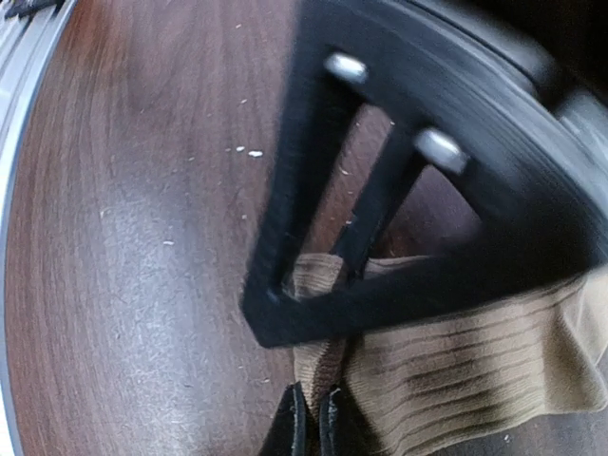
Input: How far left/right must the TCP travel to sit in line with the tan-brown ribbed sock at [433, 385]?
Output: 0.044 m right
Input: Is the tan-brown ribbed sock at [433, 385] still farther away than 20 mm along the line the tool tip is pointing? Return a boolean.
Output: false
